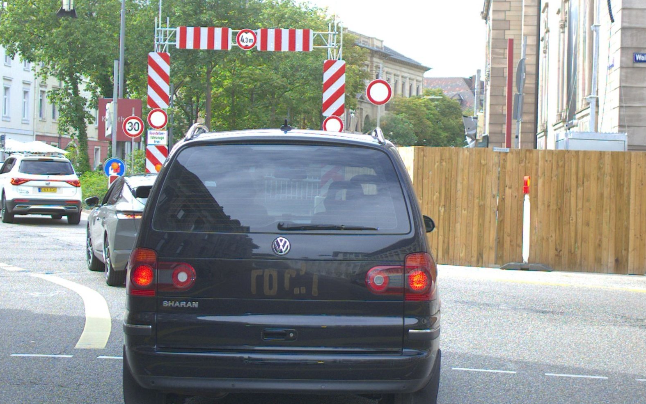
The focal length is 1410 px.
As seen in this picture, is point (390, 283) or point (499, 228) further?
point (499, 228)

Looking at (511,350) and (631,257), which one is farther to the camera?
(631,257)

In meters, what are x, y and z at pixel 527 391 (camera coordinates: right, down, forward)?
(1.46, 1.34, 10.05)

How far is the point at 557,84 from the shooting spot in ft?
173

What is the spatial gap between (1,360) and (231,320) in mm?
4479

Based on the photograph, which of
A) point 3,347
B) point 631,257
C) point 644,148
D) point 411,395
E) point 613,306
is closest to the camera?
point 411,395

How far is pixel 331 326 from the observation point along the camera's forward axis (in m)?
6.98

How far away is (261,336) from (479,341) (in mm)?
6320

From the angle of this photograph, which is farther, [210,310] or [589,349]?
[589,349]

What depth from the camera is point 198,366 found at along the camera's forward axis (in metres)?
7.02

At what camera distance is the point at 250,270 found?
6988 millimetres

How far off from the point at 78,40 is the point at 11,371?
146 ft

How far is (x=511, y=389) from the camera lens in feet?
32.8

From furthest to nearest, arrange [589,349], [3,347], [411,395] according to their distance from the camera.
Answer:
[589,349]
[3,347]
[411,395]

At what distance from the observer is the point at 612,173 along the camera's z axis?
23096 millimetres

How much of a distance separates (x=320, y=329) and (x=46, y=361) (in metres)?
4.50

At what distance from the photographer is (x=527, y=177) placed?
2343 centimetres

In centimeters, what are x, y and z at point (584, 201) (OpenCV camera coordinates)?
(431, -1, 2316)

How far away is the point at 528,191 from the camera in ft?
76.7

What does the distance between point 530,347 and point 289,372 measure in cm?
625

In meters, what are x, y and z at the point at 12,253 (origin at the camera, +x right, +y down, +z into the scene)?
(-5.20, 0.85, 23.48)

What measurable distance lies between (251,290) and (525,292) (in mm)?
11624

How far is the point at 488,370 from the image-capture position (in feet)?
36.1
